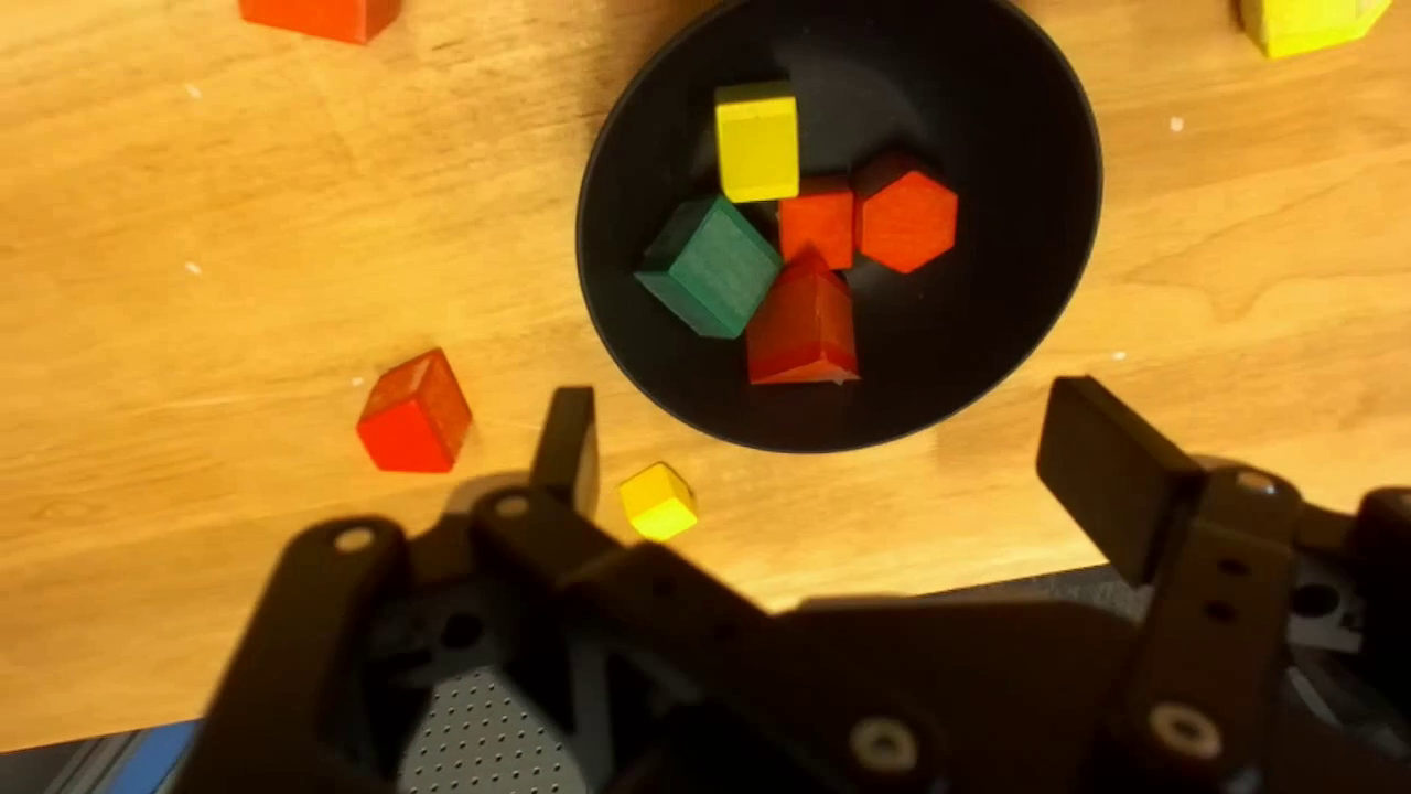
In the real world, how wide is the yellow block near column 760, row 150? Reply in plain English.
From the image, the width of the yellow block near column 760, row 150 is estimated at 2.8 cm.
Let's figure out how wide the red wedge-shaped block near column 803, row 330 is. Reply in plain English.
The true width of the red wedge-shaped block near column 803, row 330 is 4.0 cm.
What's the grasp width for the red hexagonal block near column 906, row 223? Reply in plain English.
The red hexagonal block near column 906, row 223 measures 3.7 cm across.
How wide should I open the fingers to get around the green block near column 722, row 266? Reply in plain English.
The physical width of the green block near column 722, row 266 comes out to 4.6 cm.
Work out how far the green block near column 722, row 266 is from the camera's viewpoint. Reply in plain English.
The distance between the lens and the green block near column 722, row 266 is 29.4 cm.
